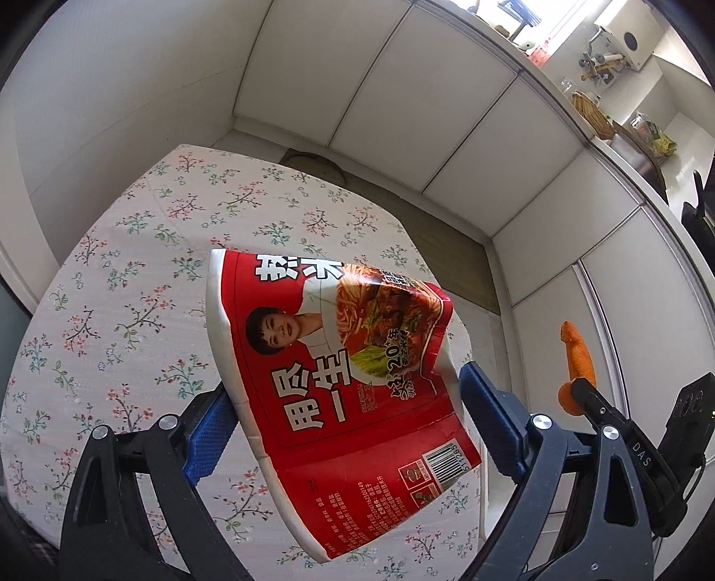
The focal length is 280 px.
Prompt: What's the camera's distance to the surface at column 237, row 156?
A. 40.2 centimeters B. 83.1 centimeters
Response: A.

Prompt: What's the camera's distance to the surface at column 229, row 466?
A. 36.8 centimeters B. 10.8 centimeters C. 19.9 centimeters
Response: C.

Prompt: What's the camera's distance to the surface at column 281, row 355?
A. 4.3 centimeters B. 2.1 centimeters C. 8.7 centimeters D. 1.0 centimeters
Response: C.

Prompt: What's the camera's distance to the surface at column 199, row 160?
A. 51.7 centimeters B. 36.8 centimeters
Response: B.

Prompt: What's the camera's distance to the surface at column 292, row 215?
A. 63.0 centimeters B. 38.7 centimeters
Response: B.

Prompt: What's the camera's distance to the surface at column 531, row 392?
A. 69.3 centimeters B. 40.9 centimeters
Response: A.

